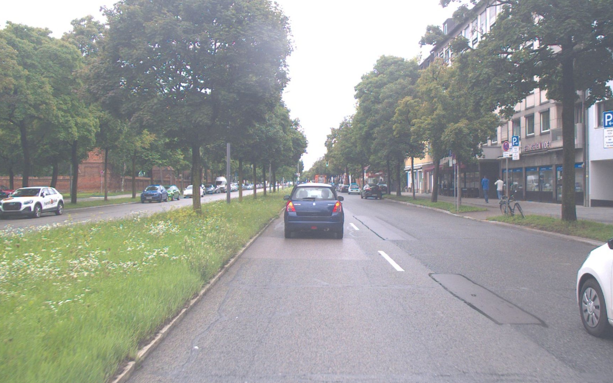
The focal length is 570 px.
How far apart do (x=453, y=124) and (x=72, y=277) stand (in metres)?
26.4

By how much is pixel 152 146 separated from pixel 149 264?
56221 mm

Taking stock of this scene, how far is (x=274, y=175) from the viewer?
209 feet

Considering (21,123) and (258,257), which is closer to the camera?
(258,257)

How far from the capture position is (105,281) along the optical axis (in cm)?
659

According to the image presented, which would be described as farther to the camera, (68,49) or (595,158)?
(68,49)

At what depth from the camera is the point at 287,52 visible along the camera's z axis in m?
20.3

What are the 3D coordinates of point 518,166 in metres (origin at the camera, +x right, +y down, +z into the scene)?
(15.11, -1.68, 40.09)

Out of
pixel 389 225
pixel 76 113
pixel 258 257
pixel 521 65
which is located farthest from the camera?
pixel 76 113

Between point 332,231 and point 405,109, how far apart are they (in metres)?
25.8

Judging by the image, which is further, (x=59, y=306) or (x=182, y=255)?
(x=182, y=255)

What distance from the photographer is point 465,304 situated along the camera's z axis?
23.6 ft

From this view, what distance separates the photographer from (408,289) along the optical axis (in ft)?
27.1

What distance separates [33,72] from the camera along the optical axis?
3222 centimetres

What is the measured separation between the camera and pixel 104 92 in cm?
1847

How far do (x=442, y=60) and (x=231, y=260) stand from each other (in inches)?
1227

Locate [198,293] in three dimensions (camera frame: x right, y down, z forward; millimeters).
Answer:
(-1362, 1227, 7256)

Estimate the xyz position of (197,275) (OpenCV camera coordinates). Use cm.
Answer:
(-147, 107, 773)

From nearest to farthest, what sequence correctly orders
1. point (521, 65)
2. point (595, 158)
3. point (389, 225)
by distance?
point (521, 65) → point (389, 225) → point (595, 158)

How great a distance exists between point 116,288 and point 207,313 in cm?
109

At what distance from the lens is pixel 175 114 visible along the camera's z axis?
18.7 metres

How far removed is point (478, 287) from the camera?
8393 mm

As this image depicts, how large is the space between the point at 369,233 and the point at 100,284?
39.5 ft
